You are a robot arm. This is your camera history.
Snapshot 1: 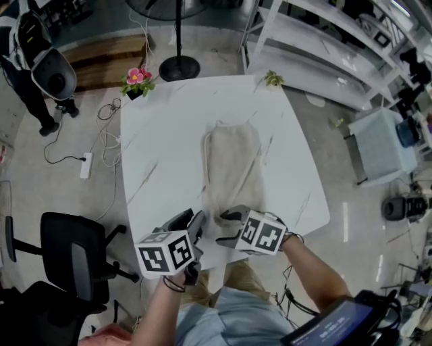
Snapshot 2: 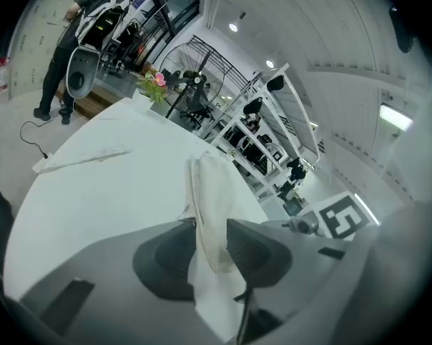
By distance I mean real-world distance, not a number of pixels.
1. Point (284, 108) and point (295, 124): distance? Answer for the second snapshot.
Close to 1.3 ft.
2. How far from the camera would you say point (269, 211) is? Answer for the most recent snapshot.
Point (269, 211) sits about 5.1 ft away.
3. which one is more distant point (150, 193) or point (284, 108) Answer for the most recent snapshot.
Point (284, 108) is more distant.
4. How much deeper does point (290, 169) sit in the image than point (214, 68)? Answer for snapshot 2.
That's about 3.4 ft.
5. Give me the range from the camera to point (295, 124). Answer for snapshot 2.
Its depth is about 5.8 ft.
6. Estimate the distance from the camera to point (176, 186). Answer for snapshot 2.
It's about 0.8 ft away.
